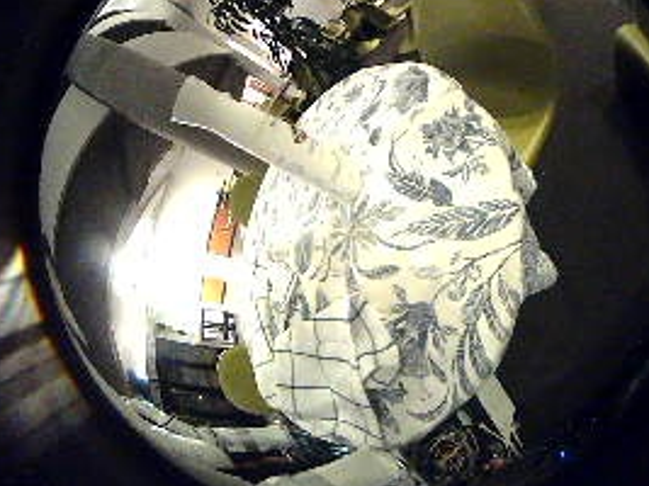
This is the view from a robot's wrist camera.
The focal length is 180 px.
What's the depth to the surface at <229, 229>, in cm? Reply in plain English.
The surface at <229, 229> sits about 470.2 cm away.
In this picture, how far from the camera is the surface at <368, 120>, in cm? Reply in plain English.
It's roughly 26.4 cm from the lens.
What's the camera depth reading for the surface at <271, 338>, in cm? Reply in plain English.
31.6 cm.
